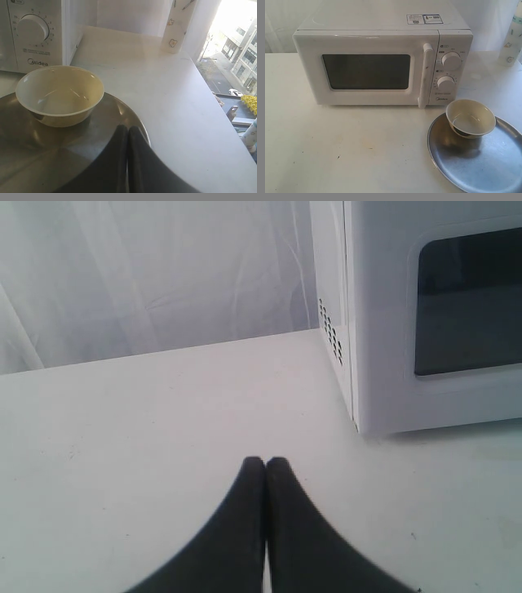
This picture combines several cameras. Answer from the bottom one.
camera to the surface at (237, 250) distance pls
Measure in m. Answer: The depth is 0.594 m.
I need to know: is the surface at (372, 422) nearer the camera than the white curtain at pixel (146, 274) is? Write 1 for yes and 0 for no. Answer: 1
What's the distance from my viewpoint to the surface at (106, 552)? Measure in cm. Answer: About 35.1 cm.
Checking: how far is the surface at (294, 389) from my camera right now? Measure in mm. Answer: That's 475 mm.
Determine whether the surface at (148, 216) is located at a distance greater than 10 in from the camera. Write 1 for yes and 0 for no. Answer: 1
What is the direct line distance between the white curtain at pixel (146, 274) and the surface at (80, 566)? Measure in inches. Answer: approx 16.6 in
